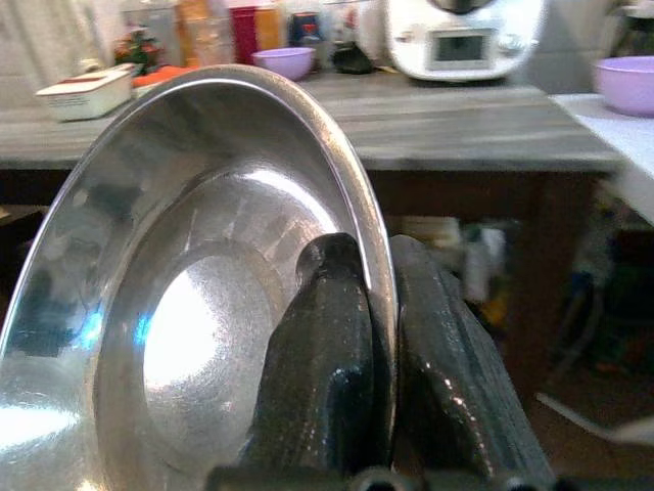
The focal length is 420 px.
Prompt: Is the bowl at (x=185, y=307) farther from the camera than the surface at (x=524, y=18)? True or false?
Response: false

Prompt: The surface at (x=204, y=238) further away than the surface at (x=316, y=28)? True or false?
Response: false

Prompt: The surface at (x=107, y=43) vs the surface at (x=35, y=465): is the first one nearer the camera? True or false?
Response: false

Prompt: Along the viewing direction, how far away is the surface at (x=75, y=34)? I need it in cm.
Response: Around 114.9 centimetres.

Prompt: Depth to the surface at (x=87, y=99), please. I need it in cm.
Response: Depth: 76.6 centimetres.

